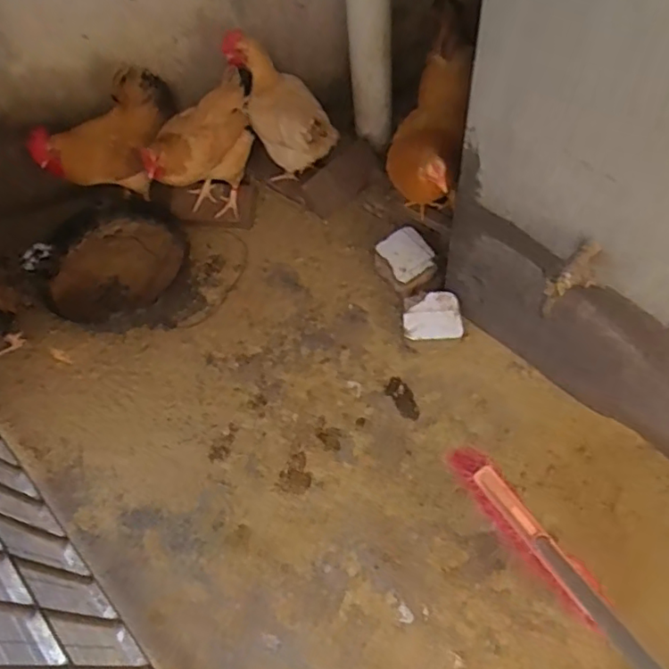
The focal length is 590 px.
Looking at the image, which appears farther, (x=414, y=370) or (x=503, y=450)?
(x=414, y=370)

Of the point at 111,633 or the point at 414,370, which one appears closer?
the point at 111,633

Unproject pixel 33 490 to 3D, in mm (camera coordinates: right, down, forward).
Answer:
(-664, 343, 1303)

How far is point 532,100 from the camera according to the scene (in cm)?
88.9

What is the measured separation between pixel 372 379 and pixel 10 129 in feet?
3.805

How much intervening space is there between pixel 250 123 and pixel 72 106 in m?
0.481

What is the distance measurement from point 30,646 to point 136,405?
688mm

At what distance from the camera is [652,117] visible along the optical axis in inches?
30.28

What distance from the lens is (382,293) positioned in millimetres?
1548

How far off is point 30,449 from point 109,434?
18.6 cm

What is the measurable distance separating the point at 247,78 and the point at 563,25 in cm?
89.4

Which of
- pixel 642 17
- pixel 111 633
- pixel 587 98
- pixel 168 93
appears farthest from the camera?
pixel 168 93

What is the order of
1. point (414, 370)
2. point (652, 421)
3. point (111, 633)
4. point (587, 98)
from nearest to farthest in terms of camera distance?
point (587, 98) < point (111, 633) < point (652, 421) < point (414, 370)

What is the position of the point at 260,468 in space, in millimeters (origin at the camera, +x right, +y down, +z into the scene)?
(-169, 305, 1341)

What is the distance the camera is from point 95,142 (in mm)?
1490

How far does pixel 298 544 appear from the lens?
124.4 centimetres

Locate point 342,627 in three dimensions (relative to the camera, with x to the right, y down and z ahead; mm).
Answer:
(15, 573, 1156)

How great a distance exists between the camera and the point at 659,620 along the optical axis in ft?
3.691

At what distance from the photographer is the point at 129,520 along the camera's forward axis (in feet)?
4.289

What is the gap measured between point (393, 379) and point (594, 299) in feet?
1.645

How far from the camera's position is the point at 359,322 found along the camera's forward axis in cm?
150.9

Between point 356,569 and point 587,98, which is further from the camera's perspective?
point 356,569

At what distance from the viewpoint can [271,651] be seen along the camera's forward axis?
114.3cm
